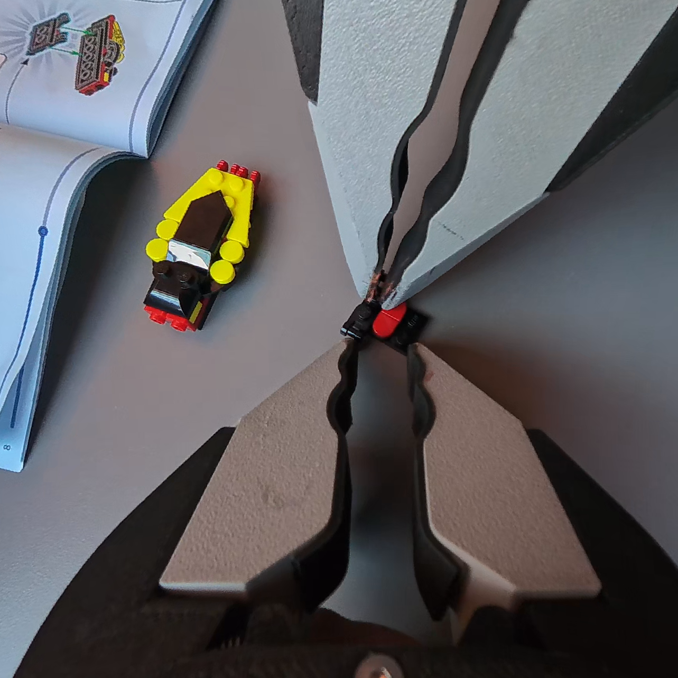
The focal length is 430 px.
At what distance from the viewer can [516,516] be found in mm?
68

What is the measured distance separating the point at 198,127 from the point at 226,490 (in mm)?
163

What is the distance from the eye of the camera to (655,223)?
0.16m

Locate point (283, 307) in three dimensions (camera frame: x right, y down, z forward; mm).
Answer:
(-19, -10, 164)

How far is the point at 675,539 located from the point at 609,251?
0.11 m

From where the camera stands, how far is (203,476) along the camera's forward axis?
0.271 ft

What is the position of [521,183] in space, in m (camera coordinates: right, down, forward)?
(0.044, -0.036, 0.102)

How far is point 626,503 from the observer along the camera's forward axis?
0.13 metres

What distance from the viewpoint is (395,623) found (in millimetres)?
125

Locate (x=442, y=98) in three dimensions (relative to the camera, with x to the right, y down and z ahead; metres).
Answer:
(0.046, -0.100, 0.190)

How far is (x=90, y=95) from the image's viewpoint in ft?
0.63

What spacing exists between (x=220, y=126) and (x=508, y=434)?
171 mm

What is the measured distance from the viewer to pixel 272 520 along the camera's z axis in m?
0.07

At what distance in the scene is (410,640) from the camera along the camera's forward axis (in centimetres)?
12.2

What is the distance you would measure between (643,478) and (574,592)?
10.5 centimetres

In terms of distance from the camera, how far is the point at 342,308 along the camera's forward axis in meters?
0.16

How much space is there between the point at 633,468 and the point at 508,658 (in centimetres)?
12.0

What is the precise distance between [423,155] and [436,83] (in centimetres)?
9.2
